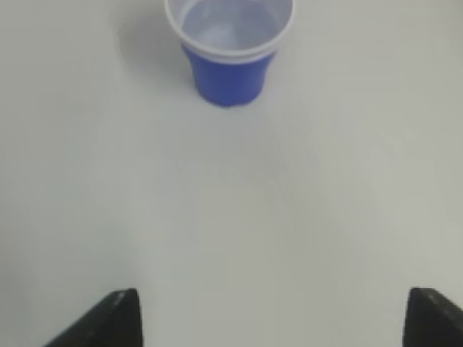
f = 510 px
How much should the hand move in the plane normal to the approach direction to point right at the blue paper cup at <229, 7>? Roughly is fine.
left 3 cm; up 7 cm
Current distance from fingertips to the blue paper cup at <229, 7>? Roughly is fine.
26 cm
